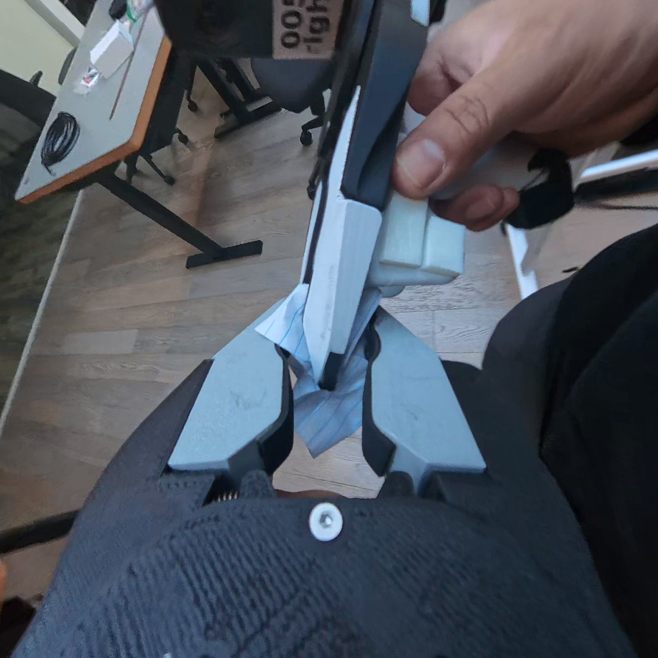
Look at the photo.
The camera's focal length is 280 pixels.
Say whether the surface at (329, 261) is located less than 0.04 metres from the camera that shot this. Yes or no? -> no
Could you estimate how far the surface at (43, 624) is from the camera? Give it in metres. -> It's about 0.042 metres away.
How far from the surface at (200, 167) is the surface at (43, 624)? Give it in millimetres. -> 2479 millimetres
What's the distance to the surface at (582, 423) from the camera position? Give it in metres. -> The camera is 0.181 metres from the surface at (582, 423).
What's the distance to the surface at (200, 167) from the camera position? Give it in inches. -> Approximately 79.0 inches.
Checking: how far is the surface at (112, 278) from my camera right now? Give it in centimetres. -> It's about 211.5 centimetres away.
